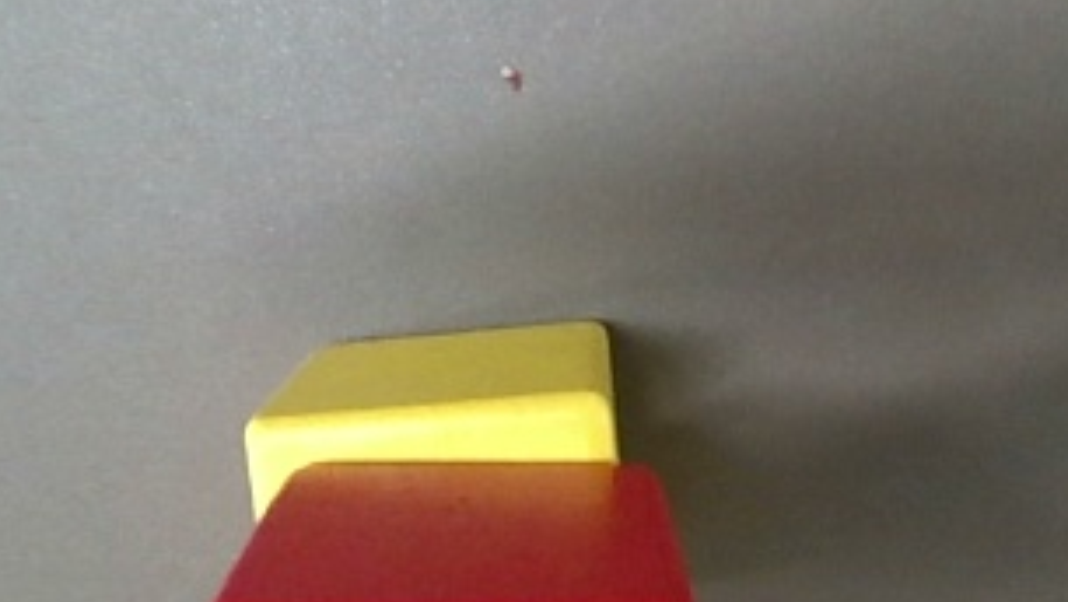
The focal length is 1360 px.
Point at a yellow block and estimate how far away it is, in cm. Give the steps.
Position in the image: (519, 393)
Opposite edges: (246, 438), (610, 381)
Size in pixels = √((610 - 246)² + (438 - 381)²) = 368 px
Actual size ≈ 5.1 cm
Distance from the camera = focal length × actual size / size in pixels = 1360 × 5.1 / 368 = 18.8 cm
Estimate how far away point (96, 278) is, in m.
0.228
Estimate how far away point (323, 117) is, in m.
0.221
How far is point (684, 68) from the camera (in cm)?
21.8
